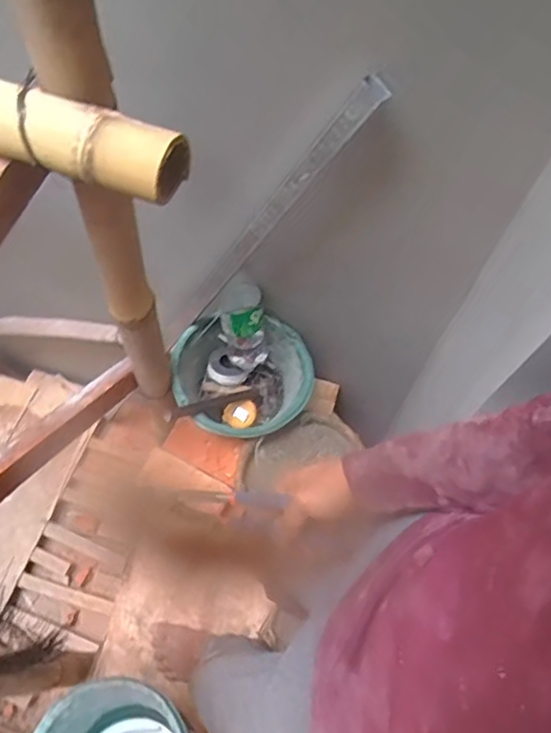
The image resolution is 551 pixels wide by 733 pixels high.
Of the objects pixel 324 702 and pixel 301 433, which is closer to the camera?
pixel 324 702

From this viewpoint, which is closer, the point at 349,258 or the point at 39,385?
the point at 349,258

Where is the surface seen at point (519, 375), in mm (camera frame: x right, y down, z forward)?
(245, 9, 621)

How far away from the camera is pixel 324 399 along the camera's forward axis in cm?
136.1

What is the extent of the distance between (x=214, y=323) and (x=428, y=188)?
0.524 meters

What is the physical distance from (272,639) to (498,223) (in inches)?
33.26

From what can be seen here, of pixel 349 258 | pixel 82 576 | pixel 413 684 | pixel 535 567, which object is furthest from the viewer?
pixel 82 576

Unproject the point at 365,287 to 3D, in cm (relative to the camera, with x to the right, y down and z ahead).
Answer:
(16.0, -14.1, 108.2)

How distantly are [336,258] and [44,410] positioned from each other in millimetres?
1228

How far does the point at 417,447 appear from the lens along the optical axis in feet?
1.656

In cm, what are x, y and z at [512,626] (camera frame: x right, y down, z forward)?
(11.5, 12.7, 29.6)

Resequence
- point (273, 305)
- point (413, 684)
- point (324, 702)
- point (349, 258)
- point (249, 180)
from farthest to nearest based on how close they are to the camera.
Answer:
point (273, 305), point (349, 258), point (249, 180), point (324, 702), point (413, 684)

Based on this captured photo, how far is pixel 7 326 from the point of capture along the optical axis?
149.4 cm

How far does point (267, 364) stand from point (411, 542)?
2.628ft

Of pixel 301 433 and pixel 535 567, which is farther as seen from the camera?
pixel 301 433

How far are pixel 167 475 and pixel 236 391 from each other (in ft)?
0.756

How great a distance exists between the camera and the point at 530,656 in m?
0.274

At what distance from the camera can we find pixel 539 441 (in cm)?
45.7

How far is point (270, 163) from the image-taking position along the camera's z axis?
80.0cm

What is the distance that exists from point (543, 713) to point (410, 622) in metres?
0.118

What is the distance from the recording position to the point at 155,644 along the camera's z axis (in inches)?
45.79

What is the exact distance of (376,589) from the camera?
0.499 meters

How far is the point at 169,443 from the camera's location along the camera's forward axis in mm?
1237
